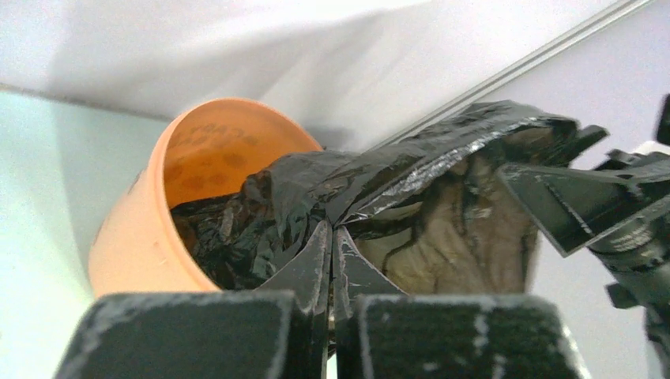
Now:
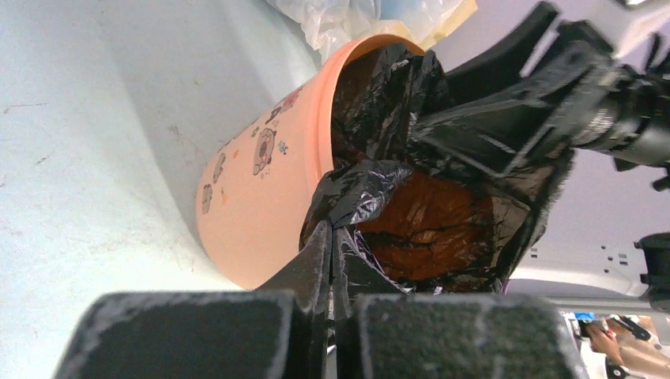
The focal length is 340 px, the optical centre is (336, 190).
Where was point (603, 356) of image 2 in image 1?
out of view
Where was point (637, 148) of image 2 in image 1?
moved
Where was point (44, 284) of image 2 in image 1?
out of view
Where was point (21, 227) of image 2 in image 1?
out of view
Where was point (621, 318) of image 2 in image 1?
out of view
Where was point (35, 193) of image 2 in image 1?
out of view
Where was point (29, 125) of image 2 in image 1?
out of view
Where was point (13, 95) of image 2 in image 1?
out of view
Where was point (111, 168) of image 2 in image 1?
out of view
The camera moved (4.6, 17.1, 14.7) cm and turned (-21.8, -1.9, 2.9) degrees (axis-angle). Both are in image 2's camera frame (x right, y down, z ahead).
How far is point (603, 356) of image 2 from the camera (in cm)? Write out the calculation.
Match in image 1: out of view, so can't triangulate
Depth ≈ 127.6 cm
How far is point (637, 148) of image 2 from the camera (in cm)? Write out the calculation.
Match in image 1: it moved, so can't triangulate
Depth ≈ 24.6 cm
